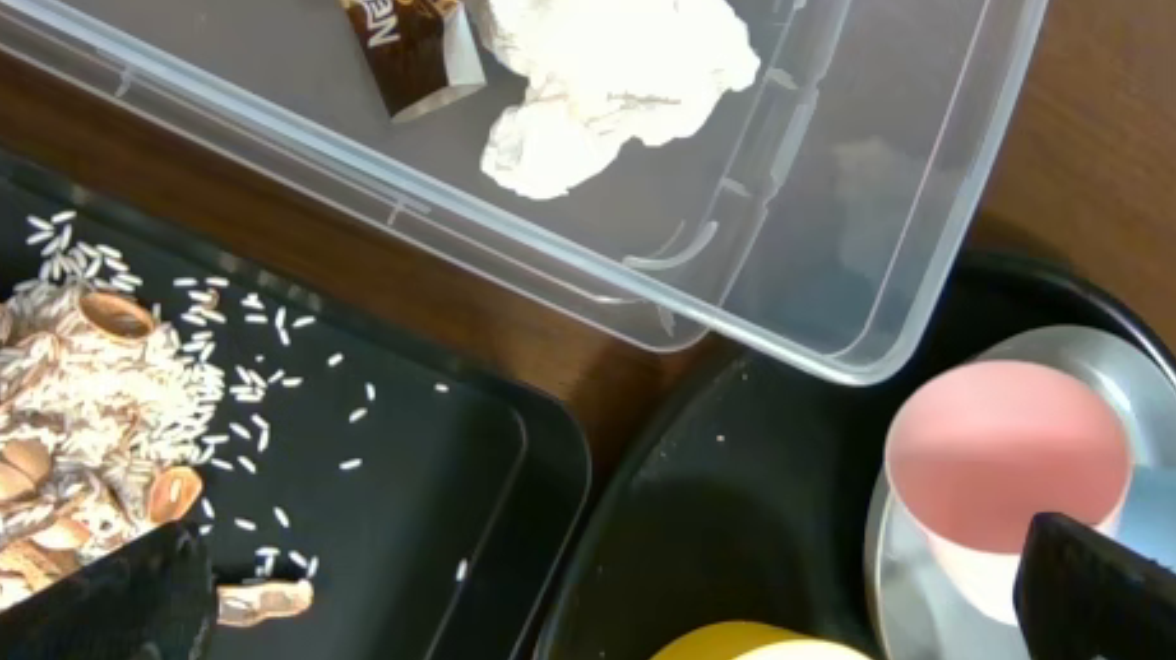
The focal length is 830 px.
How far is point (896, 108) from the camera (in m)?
0.263
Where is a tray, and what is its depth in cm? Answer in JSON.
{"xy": [463, 495], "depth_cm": 28.1}
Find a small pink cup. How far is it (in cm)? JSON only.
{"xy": [1008, 447], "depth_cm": 29.7}
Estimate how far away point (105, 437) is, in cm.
23.5
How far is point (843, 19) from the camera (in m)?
0.316
